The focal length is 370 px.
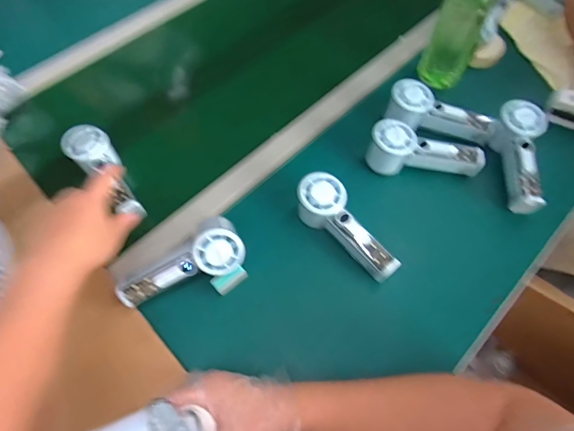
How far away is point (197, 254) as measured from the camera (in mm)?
423

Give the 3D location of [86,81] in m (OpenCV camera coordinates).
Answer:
(-0.697, -0.464, 1.272)

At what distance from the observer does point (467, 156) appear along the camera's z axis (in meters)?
0.501

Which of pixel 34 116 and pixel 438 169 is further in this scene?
pixel 34 116

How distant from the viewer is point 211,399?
1.086ft

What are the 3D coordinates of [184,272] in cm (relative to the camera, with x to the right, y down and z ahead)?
(-12.1, 6.7, 43.2)

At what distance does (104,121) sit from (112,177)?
39.58 inches

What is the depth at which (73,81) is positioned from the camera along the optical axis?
126.4 centimetres

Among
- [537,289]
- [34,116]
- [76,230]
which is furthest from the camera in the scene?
[537,289]

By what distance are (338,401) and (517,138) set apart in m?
0.409

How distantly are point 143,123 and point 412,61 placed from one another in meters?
1.064

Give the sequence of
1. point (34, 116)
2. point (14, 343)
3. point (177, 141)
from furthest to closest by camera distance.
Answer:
point (177, 141), point (34, 116), point (14, 343)

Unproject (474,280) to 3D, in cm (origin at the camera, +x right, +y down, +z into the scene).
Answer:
(27.6, 9.5, 53.8)

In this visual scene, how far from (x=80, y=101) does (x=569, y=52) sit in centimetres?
141.2

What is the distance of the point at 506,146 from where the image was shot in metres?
0.505

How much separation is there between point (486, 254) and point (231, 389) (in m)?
0.399

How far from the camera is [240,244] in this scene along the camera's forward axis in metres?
0.429

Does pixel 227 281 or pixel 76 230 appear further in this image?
pixel 227 281

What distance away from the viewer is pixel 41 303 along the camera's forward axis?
326 millimetres

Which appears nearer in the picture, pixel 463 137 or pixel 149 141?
pixel 463 137

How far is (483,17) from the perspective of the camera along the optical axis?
0.510 meters

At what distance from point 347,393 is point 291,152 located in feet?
1.087

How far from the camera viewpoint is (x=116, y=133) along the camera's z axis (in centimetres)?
138.6
